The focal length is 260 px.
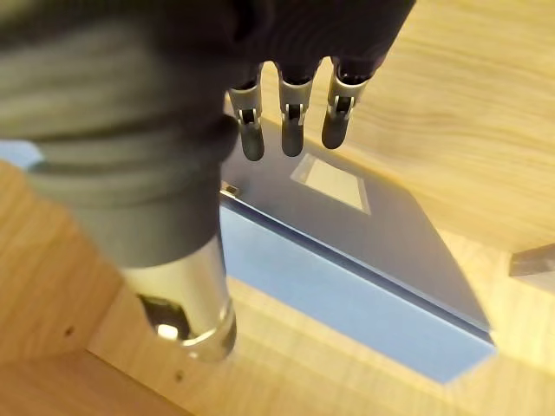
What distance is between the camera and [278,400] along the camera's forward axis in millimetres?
344

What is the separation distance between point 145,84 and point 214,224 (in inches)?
1.23

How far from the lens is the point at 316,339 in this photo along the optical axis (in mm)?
363

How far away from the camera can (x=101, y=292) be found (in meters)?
0.38

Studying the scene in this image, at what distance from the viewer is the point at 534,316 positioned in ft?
1.07

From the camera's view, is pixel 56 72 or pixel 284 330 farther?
pixel 284 330

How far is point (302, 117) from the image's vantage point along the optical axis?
0.15 meters

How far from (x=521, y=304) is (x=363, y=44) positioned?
0.43 metres

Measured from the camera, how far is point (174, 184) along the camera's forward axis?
0.05 m

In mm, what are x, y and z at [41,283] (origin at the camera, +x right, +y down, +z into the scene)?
(-252, 72, 288)

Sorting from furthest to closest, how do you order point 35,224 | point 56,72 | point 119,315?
point 119,315
point 35,224
point 56,72

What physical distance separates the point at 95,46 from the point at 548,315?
19.68 inches

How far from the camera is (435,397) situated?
1.059 feet

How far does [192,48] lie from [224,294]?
6.1 centimetres

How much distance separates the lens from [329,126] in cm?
14.2

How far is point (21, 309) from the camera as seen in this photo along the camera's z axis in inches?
10.79

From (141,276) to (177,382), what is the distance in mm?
376

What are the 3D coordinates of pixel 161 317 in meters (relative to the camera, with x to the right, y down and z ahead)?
(-0.029, 0.027, 0.071)

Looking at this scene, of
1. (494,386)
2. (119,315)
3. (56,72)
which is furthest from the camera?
(119,315)

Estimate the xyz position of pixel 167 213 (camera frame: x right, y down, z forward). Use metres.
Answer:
(-0.020, -0.001, 0.051)

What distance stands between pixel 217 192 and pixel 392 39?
59 millimetres

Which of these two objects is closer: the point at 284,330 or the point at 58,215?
the point at 58,215

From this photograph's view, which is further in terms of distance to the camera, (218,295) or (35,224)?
(35,224)
